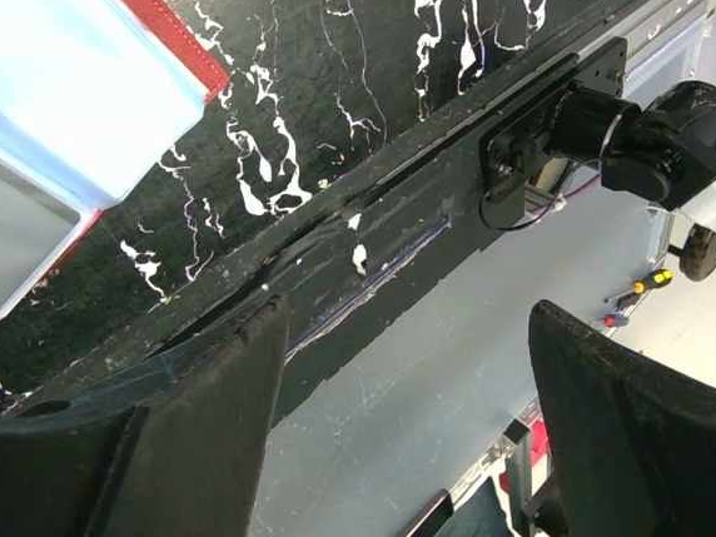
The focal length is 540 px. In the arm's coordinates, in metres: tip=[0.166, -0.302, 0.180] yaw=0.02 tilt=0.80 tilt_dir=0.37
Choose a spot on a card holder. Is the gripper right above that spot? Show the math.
Card holder: pixel (58, 76)
Going straight down, the gripper lands at: (166, 134)
Offset right in the picture ~ -0.032 m
Offset up in the picture ~ 0.034 m
Picture right, in the arm's axes = (cos(yaw), sin(yaw)) = (cos(0.02), sin(0.02)) = (1.000, 0.020)
Picture up, in the arm's axes = (-sin(yaw), cos(yaw)) = (-0.020, 1.000)
Move = offset right * picture right + offset up * picture up = -0.032 * (1.000, 0.020) + 0.034 * (-0.020, 1.000) = (-0.033, 0.033) m
Goal = tip + move = (0.166, -0.302) + (-0.033, 0.033) = (0.133, -0.269) m
Length of the move = sqrt((-0.033)**2 + 0.033**2) = 0.047 m
Lined up (within 0.02 m)? 0.047 >= 0.02, so no
